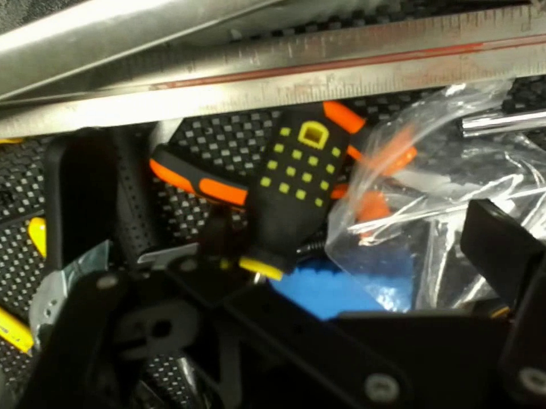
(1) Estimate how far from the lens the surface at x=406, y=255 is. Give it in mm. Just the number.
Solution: 212
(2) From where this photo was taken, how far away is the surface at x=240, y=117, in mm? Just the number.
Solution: 208
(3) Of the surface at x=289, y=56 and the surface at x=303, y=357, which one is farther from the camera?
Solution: surface at x=289, y=56
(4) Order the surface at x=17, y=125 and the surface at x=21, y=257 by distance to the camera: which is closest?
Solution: surface at x=17, y=125
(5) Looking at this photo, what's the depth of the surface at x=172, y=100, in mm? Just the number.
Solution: 194
